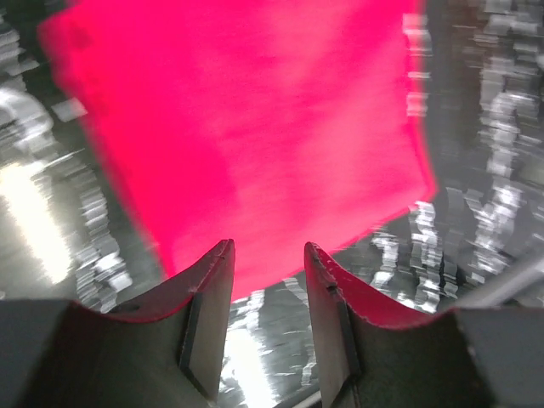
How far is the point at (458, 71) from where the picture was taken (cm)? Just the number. 30.5
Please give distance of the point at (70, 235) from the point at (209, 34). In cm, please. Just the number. 14.3
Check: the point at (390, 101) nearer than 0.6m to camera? Yes
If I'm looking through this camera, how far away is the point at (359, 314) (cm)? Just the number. 6.8
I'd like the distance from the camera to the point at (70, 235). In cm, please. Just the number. 19.8
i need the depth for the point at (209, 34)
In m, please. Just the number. 0.182
